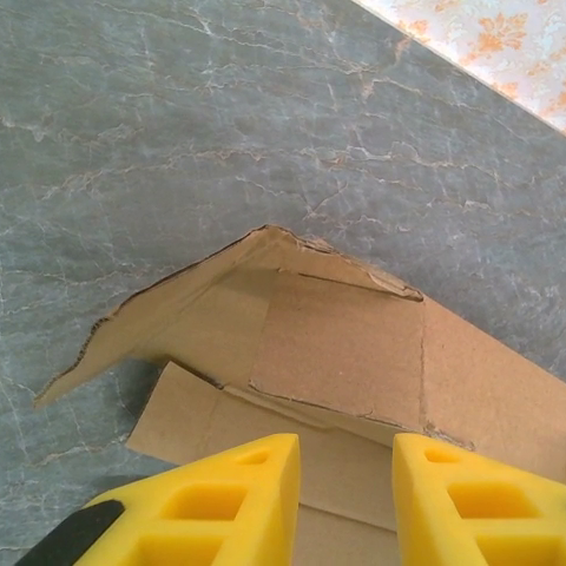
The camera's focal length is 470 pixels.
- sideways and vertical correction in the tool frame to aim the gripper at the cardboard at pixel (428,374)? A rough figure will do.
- Right by 3 centimetres; down by 2 centimetres
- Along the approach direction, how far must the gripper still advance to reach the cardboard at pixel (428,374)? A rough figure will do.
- 5 centimetres
